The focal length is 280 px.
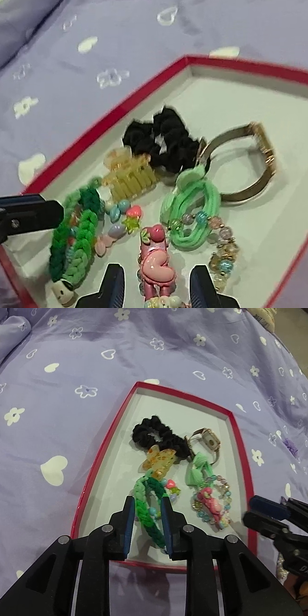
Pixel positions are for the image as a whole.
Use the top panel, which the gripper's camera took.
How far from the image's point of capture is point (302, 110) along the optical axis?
0.229 m

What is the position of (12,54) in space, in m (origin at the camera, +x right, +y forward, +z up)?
(-0.323, 0.572, 0.242)

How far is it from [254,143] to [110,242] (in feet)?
0.445

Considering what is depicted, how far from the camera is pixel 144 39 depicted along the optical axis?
15.70 inches

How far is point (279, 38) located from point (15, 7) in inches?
22.02

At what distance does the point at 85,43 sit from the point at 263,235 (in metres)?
0.427

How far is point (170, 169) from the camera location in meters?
0.211

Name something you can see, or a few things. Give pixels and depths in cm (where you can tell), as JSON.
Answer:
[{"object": "gold watch", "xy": [253, 160], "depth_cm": 20.8}, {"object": "black scrunchie", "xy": [161, 142], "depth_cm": 24.4}, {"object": "pink charm hair clip", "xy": [157, 270], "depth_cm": 14.6}, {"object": "green braided band", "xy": [74, 243]}, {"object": "mint hair tie", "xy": [193, 210]}]

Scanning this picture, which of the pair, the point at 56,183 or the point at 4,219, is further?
the point at 56,183

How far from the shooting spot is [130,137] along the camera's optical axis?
24.8 cm

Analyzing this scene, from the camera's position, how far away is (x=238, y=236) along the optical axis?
0.166 metres

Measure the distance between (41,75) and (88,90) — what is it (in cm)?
14.8

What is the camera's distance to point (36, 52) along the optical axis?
53.1 cm

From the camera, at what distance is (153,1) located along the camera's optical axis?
1.449 feet

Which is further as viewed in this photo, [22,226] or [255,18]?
[255,18]

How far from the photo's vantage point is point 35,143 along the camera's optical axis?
31.5 centimetres

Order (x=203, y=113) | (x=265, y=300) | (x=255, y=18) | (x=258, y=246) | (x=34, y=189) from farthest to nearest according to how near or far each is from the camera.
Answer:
(x=255, y=18)
(x=203, y=113)
(x=34, y=189)
(x=258, y=246)
(x=265, y=300)

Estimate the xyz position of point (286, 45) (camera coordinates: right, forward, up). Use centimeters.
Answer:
(15.1, 28.8, 13.1)
